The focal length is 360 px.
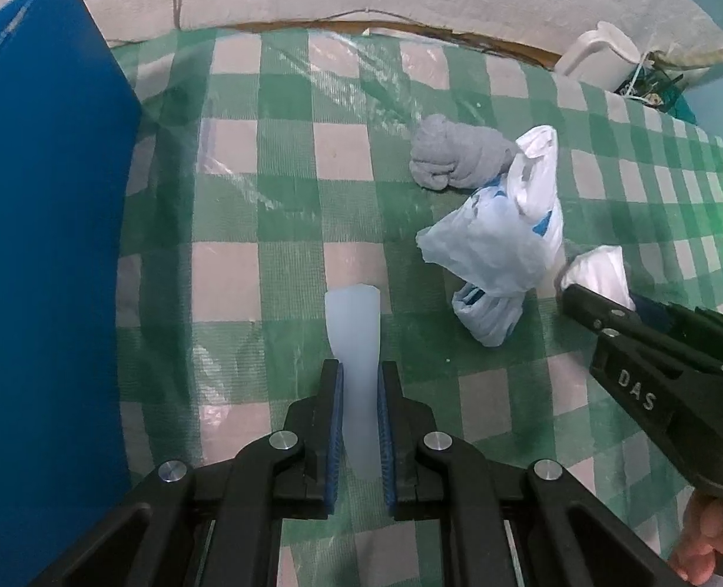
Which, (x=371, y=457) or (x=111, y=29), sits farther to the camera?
(x=111, y=29)

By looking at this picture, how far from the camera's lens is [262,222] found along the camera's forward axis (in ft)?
0.522

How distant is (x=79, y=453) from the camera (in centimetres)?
9.4

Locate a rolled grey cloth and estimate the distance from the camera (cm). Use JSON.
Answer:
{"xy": [452, 156], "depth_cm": 16.0}

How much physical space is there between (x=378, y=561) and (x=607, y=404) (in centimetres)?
16.7

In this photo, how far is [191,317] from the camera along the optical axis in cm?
14.1

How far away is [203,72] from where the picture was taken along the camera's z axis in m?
0.165

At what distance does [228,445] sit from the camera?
134mm

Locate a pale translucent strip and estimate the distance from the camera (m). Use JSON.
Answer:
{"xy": [352, 320], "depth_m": 0.125}

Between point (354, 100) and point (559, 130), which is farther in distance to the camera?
point (559, 130)

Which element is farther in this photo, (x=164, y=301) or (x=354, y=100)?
(x=354, y=100)

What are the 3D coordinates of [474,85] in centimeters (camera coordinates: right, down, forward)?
(7.4, -13.3, 19.7)

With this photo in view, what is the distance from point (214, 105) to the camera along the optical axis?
0.534 feet

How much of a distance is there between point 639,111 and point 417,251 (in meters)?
0.268

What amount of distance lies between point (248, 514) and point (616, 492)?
0.240 m

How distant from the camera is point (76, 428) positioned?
0.097 m

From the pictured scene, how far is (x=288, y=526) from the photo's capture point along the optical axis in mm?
133

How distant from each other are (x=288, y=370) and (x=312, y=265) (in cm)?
4.8

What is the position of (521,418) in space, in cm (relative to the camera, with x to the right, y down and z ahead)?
(8.7, 6.9, 17.5)

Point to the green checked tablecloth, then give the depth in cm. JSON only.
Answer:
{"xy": [270, 209], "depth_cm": 16.1}
